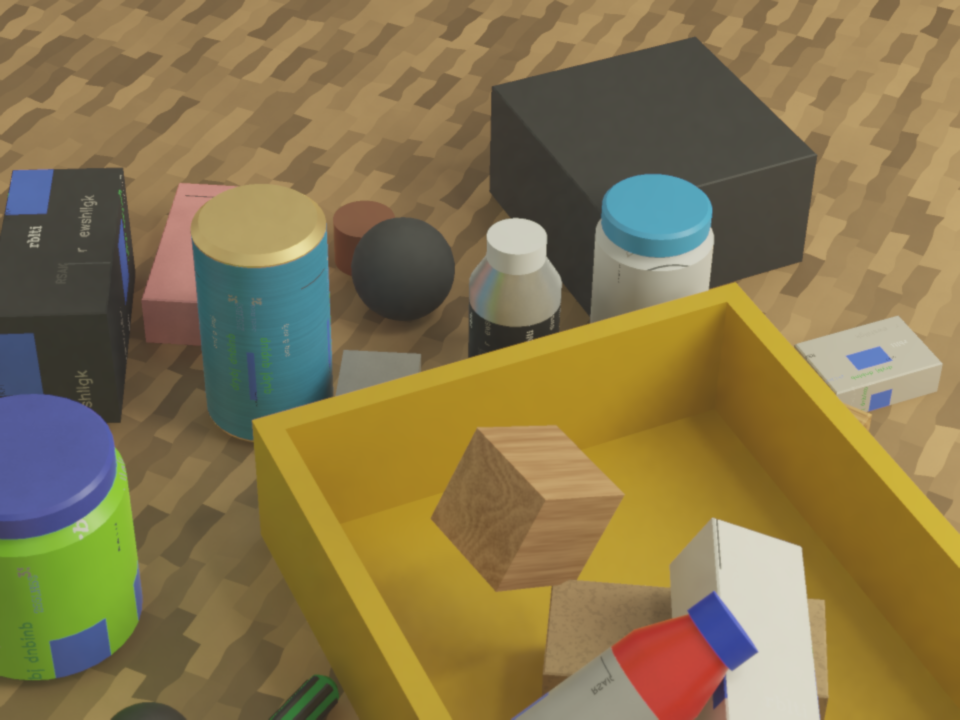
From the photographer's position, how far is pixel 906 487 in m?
0.944

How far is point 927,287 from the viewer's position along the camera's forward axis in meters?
1.178

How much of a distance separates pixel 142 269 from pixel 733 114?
1.133 feet

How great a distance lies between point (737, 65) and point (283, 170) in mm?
312

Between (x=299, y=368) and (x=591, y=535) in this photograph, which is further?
(x=299, y=368)

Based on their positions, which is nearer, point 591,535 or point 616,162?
point 591,535

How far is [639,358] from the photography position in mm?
1043

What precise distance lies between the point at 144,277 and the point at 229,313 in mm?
177

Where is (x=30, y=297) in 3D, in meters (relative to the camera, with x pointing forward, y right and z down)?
(1.042, -0.225, -0.031)

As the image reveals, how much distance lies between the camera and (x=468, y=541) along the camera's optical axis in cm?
91.2

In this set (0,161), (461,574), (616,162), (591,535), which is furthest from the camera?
(0,161)

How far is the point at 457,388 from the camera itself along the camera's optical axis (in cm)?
100.0

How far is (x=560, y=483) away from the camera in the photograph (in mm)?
898

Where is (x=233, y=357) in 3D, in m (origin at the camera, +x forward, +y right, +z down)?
(1.032, -0.122, -0.001)

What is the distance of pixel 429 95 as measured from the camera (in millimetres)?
1322

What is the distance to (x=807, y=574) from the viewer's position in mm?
1001

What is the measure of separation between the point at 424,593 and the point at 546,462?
4.60 inches
